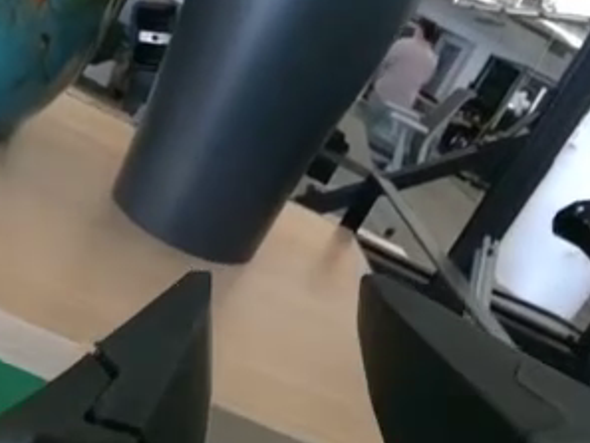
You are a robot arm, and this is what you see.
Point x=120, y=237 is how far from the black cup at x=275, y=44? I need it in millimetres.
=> Around 85 mm
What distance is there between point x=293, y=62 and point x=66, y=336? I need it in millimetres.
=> Around 110 mm
